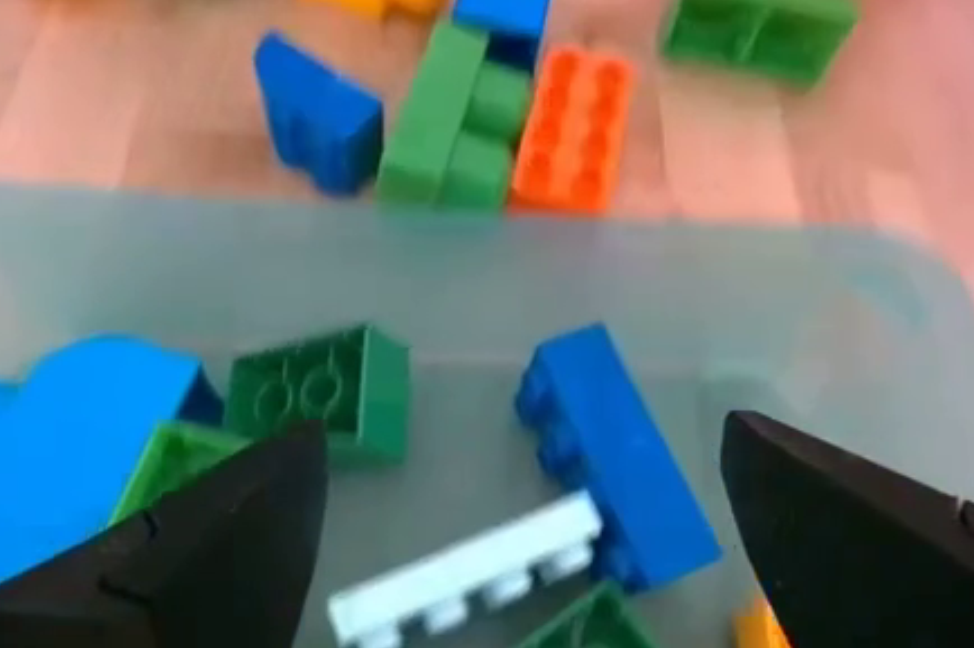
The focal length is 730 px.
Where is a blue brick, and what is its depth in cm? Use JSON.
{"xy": [607, 456], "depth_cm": 17.8}
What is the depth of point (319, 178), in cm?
23.7
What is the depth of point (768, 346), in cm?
22.8
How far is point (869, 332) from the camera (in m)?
0.234
